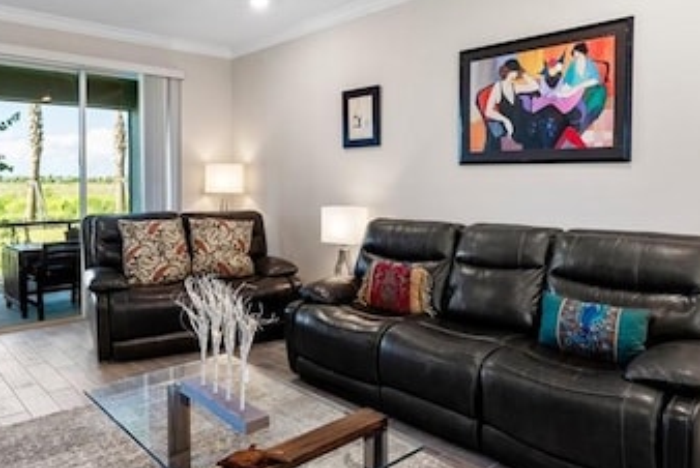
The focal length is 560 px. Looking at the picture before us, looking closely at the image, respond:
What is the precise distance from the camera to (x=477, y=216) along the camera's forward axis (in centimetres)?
375

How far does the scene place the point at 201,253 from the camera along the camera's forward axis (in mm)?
4550

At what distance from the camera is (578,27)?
10.4 ft

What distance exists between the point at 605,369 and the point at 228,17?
12.6ft

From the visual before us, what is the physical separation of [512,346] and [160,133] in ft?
13.1

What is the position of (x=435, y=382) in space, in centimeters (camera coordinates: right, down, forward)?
(39, 68, 271)

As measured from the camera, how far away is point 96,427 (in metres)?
2.79

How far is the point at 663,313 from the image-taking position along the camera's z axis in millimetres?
2607

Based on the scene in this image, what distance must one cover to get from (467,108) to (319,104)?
152cm

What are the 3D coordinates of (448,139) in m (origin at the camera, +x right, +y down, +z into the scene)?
(0.66, -0.66, 3.87)

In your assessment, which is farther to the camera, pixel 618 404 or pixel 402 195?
pixel 402 195

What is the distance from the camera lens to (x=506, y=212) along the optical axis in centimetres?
361

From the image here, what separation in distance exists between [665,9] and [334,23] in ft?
8.16

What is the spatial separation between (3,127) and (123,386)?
3158 mm

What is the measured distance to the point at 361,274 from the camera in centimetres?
373

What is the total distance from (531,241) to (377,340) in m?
1.00

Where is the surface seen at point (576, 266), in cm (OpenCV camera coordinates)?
(112, 15, 294)

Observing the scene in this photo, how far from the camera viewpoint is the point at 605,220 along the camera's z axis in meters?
3.20

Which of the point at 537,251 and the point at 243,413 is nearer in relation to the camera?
the point at 243,413

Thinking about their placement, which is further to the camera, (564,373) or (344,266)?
(344,266)

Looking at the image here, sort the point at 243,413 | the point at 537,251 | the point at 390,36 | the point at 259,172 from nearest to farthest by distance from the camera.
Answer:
the point at 243,413
the point at 537,251
the point at 390,36
the point at 259,172

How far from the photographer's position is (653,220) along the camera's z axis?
9.95 ft

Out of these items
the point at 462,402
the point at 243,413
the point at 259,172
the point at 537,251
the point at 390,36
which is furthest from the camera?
the point at 259,172
